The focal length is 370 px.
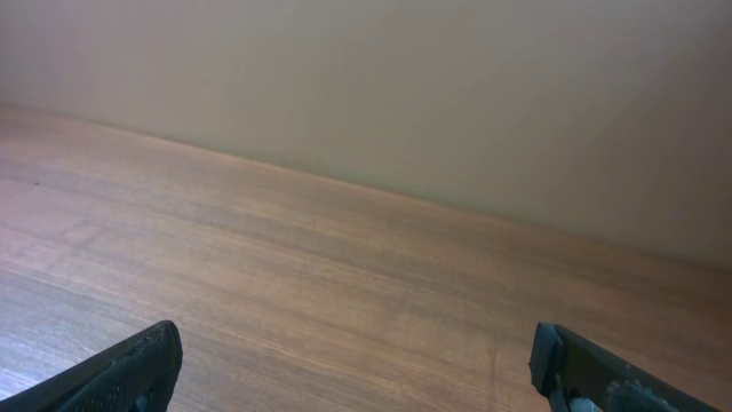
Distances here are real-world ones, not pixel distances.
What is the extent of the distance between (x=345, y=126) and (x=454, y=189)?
0.699 ft

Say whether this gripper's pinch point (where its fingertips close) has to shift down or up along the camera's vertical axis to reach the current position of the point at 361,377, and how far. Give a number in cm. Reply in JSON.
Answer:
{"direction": "down", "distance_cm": 10.8}

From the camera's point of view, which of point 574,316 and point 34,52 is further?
point 34,52

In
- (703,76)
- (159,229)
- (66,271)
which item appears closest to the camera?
(66,271)

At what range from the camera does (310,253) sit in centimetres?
45.1

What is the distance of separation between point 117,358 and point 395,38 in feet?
1.86

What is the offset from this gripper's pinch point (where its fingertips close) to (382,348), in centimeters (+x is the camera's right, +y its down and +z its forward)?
(1.9, 9.5, 24.1)

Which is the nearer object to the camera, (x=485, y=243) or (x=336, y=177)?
(x=485, y=243)

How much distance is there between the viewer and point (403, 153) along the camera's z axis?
627 mm

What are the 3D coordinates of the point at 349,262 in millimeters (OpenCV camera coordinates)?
(-15, 69, 445)

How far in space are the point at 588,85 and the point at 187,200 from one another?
1.937 ft

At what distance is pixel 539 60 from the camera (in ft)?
1.72

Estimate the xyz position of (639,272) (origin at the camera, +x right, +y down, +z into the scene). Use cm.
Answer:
(39.6, 9.7, 52.4)

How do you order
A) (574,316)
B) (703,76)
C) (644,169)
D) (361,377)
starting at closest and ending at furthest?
1. (361,377)
2. (574,316)
3. (703,76)
4. (644,169)

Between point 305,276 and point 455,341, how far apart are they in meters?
0.17

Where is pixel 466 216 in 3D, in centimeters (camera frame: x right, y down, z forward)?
(16.9, 1.9, 60.4)

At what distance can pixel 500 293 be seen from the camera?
43.5cm

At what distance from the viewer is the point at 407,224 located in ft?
1.81

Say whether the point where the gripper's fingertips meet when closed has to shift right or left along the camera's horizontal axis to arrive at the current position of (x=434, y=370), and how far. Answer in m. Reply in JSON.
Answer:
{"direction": "right", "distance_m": 0.063}

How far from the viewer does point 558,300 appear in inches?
17.25

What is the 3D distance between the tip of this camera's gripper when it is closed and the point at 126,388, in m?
0.05

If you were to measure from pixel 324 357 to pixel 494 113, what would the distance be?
1.434 feet

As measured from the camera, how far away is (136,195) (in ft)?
1.68

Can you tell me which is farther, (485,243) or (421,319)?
(485,243)

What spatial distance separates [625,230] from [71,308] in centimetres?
73.2

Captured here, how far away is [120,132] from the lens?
0.72 m

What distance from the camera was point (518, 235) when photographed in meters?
0.57
